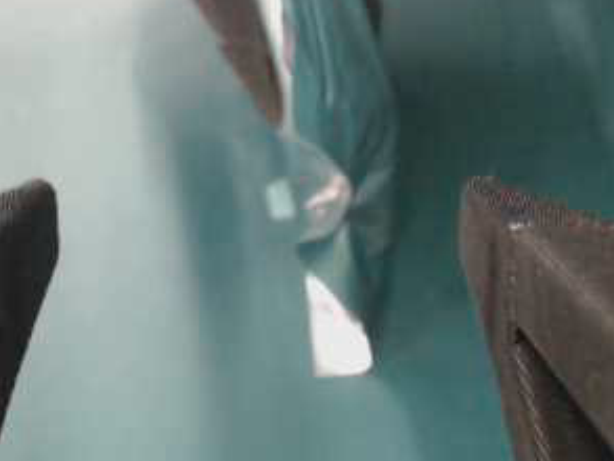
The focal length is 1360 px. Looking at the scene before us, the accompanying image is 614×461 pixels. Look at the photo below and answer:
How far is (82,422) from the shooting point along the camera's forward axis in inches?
15.17

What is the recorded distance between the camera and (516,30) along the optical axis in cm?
40.9

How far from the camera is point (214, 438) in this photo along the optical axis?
0.38 meters

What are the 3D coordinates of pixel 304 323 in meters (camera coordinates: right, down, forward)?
(-0.001, 0.026, 0.384)

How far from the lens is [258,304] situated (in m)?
0.39

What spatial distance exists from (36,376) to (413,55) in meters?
0.15

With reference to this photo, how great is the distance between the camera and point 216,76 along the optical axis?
423 millimetres

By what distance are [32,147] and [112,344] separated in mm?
74

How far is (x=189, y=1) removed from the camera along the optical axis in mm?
436

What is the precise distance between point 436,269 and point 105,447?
10.5 centimetres

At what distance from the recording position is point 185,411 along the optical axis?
0.38m

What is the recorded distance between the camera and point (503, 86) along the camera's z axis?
1.317ft

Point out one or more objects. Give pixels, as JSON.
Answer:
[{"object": "bag", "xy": [332, 124]}]

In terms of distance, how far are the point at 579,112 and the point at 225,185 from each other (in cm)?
10.6

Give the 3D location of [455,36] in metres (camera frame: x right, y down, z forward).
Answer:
(0.045, -0.059, 0.412)
